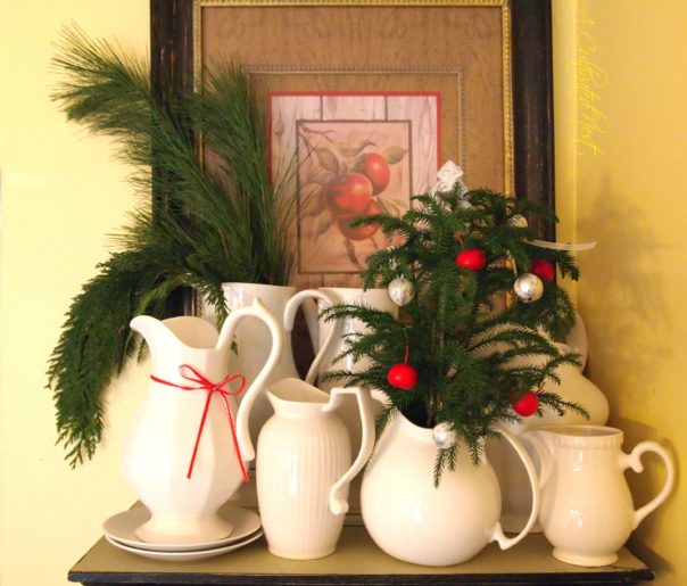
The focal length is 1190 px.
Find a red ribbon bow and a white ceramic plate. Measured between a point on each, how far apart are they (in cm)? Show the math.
Red ribbon bow: pixel (207, 405), depth: about 139.8 cm
White ceramic plate: pixel (141, 516), depth: about 147.9 cm
Offset across the image: about 17.0 cm
Depth offset = 147.9 - 139.8 = 8.1 cm
Distance = sqrt(offset across the image^2 + depth offset^2) = sqrt(17.0^2 + 8.1^2) = 18.8 cm
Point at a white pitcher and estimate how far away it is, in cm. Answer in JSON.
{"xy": [190, 426], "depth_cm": 138.8}
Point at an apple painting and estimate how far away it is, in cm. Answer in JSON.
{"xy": [350, 170], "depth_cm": 163.0}
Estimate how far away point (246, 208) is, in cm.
158.1
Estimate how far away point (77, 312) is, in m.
1.548
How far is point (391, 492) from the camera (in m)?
1.340
